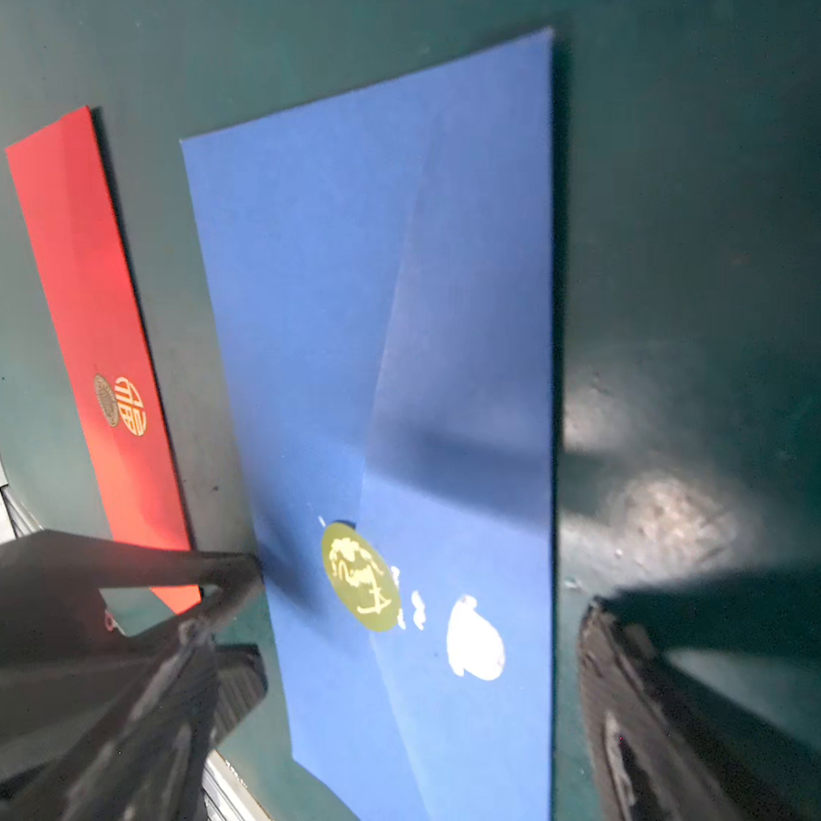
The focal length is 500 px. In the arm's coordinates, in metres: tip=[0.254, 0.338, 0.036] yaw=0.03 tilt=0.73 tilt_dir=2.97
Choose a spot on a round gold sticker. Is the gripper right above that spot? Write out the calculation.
Round gold sticker: at (363, 583)
Where the gripper would land: (461, 581)
Offset right in the image ≈ -0.031 m
Offset up in the image ≈ -0.018 m
Image right, in the arm's axes = (cos(yaw), sin(yaw)) = (cos(0.03), sin(0.03)) = (1.000, 0.030)
Image up, in the arm's axes = (-sin(yaw), cos(yaw)) = (-0.030, 1.000)
Move = offset right × image right + offset up × image up = -0.031 × (1.000, 0.030) + (-0.018) × (-0.030, 1.000) = (-0.030, -0.019) m
Target = tip + move = (0.254, 0.338) + (-0.030, -0.019) = (0.224, 0.319) m
Distance to move = √((-0.030)² + (-0.019)²) = 0.036 m
Lined up (within 0.02 m)? 0.036 ≥ 0.02, so no
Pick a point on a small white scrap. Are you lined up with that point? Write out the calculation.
Small white scrap: at (471, 641)
Where the gripper would land: (461, 581)
Offset right in the image ≈ 0.004 m
Offset up in the image ≈ -0.015 m
Image right, in the arm's axes = (cos(yaw), sin(yaw)) = (cos(0.03), sin(0.03)) = (1.000, 0.030)
Image up, in the arm's axes = (-sin(yaw), cos(yaw)) = (-0.030, 1.000)
Move = offset right × image right + offset up × image up = 0.004 × (1.000, 0.030) + (-0.015) × (-0.030, 1.000) = (0.004, -0.015) m
Target = tip + move = (0.254, 0.338) + (0.004, -0.015) = (0.258, 0.323) m
Distance to move = √(0.004² + (-0.015)²) = 0.016 m
Lined up (within 0.02 m)? 0.016 < 0.02, so yes
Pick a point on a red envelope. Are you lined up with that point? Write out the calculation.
Red envelope: at (58, 173)
Where the gripper would land: (461, 581)
Offset right in the image ≈ -0.198 m
Offset up in the image ≈ 0.084 m
Image right, in the arm's axes = (cos(yaw), sin(yaw)) = (cos(0.03), sin(0.03)) = (1.000, 0.030)
Image up, in the arm's axes = (-sin(yaw), cos(yaw)) = (-0.030, 1.000)
Move = offset right × image right + offset up × image up = -0.198 × (1.000, 0.030) + 0.084 × (-0.030, 1.000) = (-0.201, 0.078) m
Target = tip + move = (0.254, 0.338) + (-0.201, 0.078) = (0.053, 0.416) m
Distance to move = √((-0.201)² + 0.078²) = 0.216 m
Lined up (within 0.02 m)? 0.216 ≥ 0.02, so no
